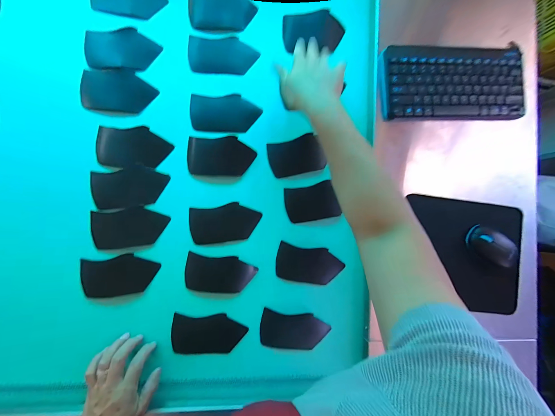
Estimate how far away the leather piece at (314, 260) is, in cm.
46.7
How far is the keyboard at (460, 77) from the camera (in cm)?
46.3
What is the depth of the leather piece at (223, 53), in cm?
46.9
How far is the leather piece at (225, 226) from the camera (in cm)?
45.3
